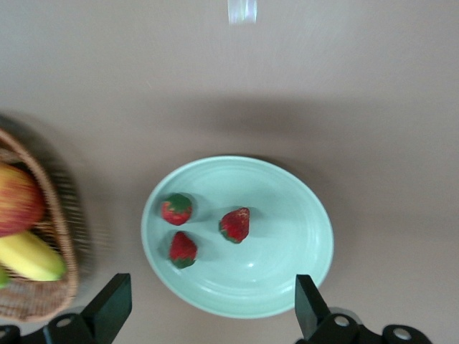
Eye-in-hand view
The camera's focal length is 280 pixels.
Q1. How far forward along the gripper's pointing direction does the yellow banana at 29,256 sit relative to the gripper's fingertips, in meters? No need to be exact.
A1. 0.14 meters

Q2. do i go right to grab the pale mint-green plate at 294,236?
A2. yes

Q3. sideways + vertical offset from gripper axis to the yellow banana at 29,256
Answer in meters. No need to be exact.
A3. left 0.22 meters, down 0.04 meters

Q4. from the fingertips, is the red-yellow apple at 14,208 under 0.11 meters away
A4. no

